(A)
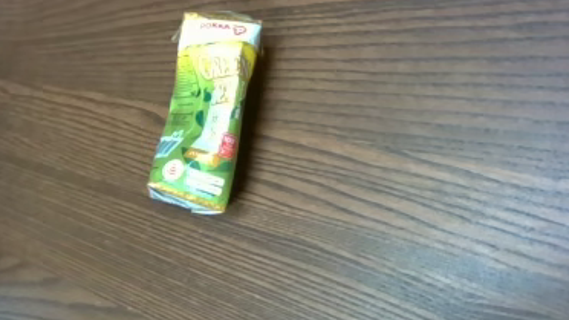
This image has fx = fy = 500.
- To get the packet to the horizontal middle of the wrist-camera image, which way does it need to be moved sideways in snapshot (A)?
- right
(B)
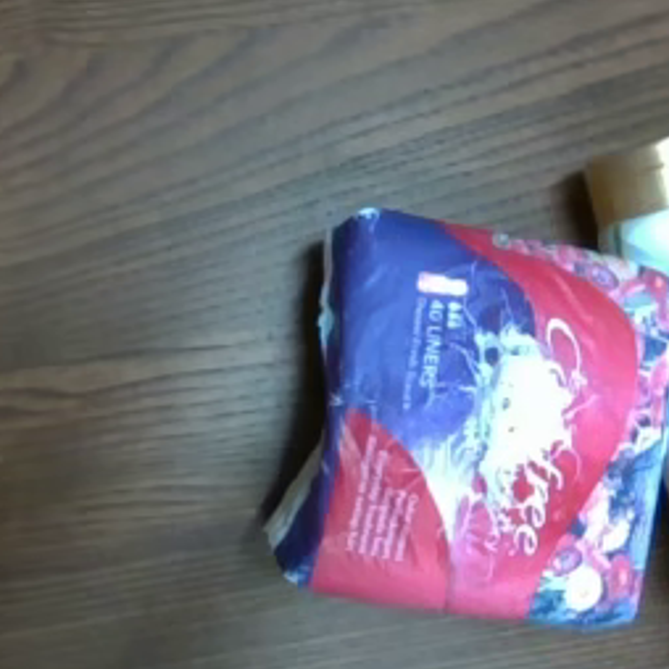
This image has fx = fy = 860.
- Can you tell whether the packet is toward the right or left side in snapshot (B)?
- right
